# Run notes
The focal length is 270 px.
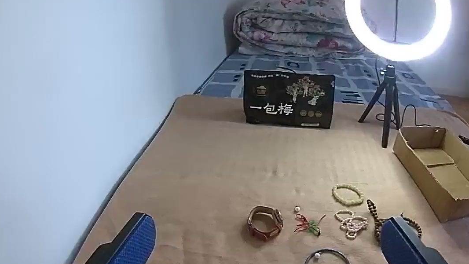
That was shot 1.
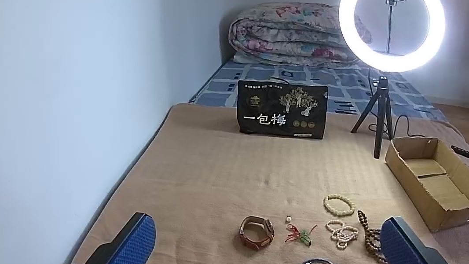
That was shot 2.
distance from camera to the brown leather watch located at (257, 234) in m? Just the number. 0.446
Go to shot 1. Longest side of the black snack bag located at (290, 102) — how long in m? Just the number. 0.238
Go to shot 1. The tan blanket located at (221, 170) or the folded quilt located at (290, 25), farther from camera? folded quilt
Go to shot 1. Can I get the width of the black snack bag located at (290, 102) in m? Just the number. 0.141
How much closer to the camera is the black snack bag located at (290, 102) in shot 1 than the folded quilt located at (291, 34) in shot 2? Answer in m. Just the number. 0.616
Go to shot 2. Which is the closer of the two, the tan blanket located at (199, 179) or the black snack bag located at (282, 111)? tan blanket
